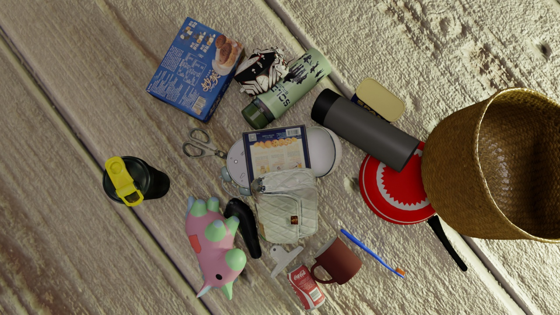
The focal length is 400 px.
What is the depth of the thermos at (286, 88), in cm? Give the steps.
Opposite edges: (248, 123), (324, 56)
Actual size parallel to the image plane ≈ 24.0 cm
Size in pixels = √((324 - 248)² + (123 - 56)²) = 101 px
Depth = focal length × actual size / size in pixels = 400 × 24.0 / 101 = 95.0 cm
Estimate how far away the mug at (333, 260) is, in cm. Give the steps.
Opposite edges: (349, 248), (316, 281)
Actual size parallel to the image plane ≈ 10.6 cm
Size in pixels = √((349 - 316)² + (281 - 248)²) = 47 px
Depth = focal length × actual size / size in pixels = 400 × 10.6 / 47 = 90.2 cm
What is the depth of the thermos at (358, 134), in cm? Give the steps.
Opposite edges: (314, 101), (410, 157)
Actual size parallel to the image plane ≈ 25.2 cm
Size in pixels = √((410 - 314)² + (157 - 101)²) = 111 px
Depth = focal length × actual size / size in pixels = 400 × 25.2 / 111 = 90.8 cm
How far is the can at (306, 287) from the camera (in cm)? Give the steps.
Opposite edges: (294, 267), (318, 307)
Actual size parallel to the image plane ≈ 10.6 cm
Size in pixels = √((318 - 294)² + (307 - 267)²) = 47 px
Depth = focal length × actual size / size in pixels = 400 × 10.6 / 47 = 90.2 cm
